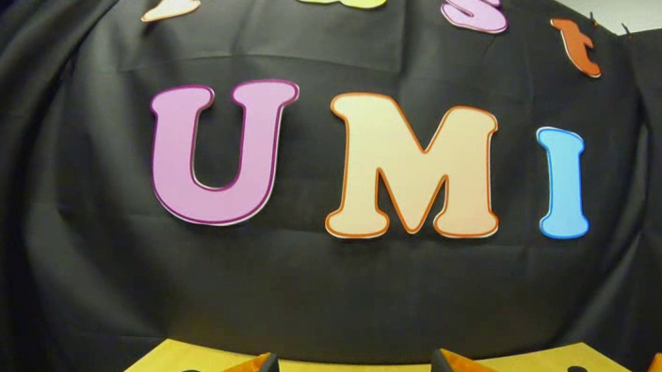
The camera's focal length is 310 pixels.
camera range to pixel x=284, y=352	0.508 m
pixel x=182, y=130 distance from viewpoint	0.534 m
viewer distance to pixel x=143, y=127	0.544 m
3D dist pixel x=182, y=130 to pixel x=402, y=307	0.574 m
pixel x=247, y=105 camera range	0.533 m
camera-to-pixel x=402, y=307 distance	0.505 m
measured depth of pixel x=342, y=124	0.543 m
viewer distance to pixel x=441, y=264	0.508 m
